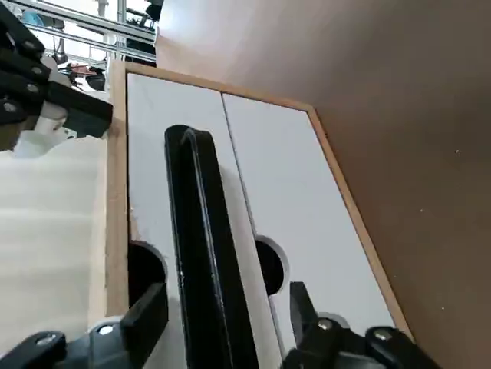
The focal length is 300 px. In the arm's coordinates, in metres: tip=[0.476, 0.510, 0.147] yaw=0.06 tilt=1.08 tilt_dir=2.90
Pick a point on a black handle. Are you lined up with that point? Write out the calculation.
Black handle: at (200, 254)
Spot straight below the gripper: (230, 290)
Offset right in the picture ≈ -0.016 m
Offset up in the picture ≈ 0.018 m
Picture right, in the arm's axes = (cos(yaw), sin(yaw)) = (cos(0.06), sin(0.06)) = (0.998, 0.060)
Picture up, in the arm's axes = (-sin(yaw), cos(yaw)) = (-0.060, 0.998)
Move = offset right × picture right + offset up × picture up = -0.016 × (0.998, 0.060) + 0.018 × (-0.060, 0.998) = (-0.017, 0.017) m
Goal = tip + move = (0.476, 0.510) + (-0.017, 0.017) = (0.459, 0.527) m
Distance to move = √((-0.017)² + 0.017²) = 0.024 m
Lined up (within 0.02 m)? 0.024 ≥ 0.02, so no
